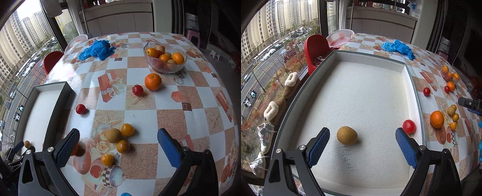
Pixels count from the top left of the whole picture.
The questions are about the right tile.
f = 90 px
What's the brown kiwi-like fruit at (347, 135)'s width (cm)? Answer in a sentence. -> It's about 2.8 centimetres across.
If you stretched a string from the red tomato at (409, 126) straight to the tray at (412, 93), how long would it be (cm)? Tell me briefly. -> roughly 7.1 centimetres
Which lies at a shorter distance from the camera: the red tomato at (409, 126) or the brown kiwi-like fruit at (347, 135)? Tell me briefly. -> Should be the brown kiwi-like fruit.
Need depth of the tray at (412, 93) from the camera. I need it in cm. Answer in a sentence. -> It's about 16.7 centimetres away.
